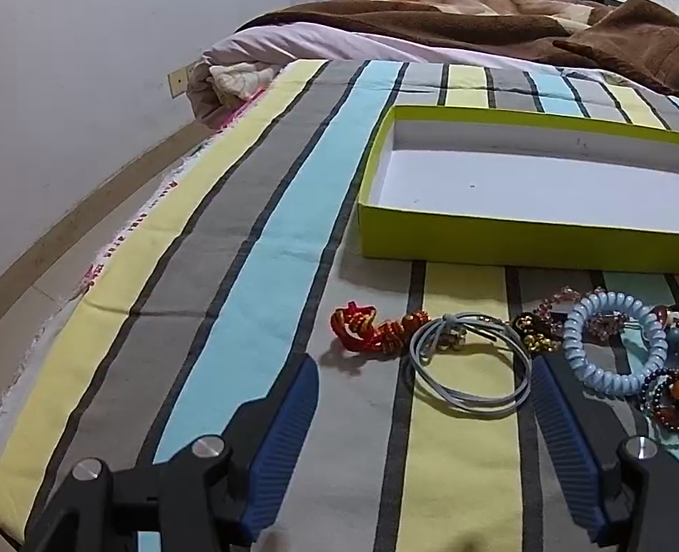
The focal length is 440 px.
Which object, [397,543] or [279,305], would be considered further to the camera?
[279,305]

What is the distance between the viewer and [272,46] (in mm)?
714

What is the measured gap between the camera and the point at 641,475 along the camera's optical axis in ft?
0.196

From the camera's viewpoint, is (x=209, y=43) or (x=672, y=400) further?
(x=209, y=43)

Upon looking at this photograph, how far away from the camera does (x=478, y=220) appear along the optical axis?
0.216 m

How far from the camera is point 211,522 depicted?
0.062 m

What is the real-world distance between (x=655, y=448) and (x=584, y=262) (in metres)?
0.177

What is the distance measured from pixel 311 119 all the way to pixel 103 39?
1.092 m

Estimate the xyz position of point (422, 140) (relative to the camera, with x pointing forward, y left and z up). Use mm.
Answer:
(340, -65, 110)

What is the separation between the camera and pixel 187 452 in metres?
0.078

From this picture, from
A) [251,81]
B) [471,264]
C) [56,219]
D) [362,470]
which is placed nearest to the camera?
[362,470]

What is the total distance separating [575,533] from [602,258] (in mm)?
154

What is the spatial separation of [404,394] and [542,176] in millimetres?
207

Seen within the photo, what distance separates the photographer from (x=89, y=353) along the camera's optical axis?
21.0 centimetres

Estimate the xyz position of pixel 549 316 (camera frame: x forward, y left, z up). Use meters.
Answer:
(0.191, -0.099, -0.020)

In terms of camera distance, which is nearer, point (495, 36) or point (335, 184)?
point (335, 184)

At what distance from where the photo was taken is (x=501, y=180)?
0.292 m

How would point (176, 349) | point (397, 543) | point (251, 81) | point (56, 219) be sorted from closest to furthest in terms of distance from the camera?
point (397, 543) < point (176, 349) < point (251, 81) < point (56, 219)

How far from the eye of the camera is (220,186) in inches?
12.51

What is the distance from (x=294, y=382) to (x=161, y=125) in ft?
5.013

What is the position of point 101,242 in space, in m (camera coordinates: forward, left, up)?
(1.186, 0.723, 0.088)

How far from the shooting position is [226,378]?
0.642 feet

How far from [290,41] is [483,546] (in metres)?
0.787
